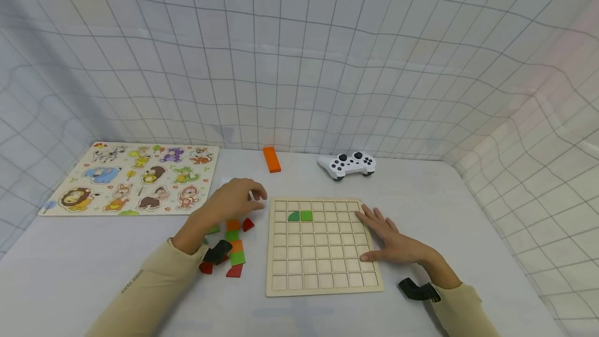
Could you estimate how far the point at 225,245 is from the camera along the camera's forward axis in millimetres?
398

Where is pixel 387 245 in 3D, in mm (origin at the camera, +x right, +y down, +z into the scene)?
(160, 172, 456)

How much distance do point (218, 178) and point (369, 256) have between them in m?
0.391

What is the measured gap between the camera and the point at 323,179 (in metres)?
0.593

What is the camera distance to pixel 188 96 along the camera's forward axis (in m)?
0.483

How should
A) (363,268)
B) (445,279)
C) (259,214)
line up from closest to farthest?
(445,279) → (363,268) → (259,214)

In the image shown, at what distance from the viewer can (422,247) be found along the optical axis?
0.421m

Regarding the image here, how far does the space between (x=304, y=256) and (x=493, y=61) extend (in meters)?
0.584

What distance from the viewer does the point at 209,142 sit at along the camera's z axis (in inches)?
23.37

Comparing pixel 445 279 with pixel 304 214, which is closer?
pixel 445 279

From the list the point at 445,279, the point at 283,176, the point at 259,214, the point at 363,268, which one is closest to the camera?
the point at 445,279

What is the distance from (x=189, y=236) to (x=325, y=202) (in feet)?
1.006

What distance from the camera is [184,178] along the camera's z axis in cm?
52.6

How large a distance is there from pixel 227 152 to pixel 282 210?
0.243m

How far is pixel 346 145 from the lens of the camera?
638 mm

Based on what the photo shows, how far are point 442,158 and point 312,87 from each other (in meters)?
0.493

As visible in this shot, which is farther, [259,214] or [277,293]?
[259,214]

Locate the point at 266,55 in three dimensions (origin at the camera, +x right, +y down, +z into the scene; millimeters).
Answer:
(-82, -240, 428)

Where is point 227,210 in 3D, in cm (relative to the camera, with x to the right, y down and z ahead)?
(-13.2, 7.4, 36.2)

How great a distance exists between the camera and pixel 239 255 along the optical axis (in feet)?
1.424

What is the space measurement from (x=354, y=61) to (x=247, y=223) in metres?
0.427

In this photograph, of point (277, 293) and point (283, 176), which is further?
point (283, 176)

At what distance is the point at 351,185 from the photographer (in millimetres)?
595
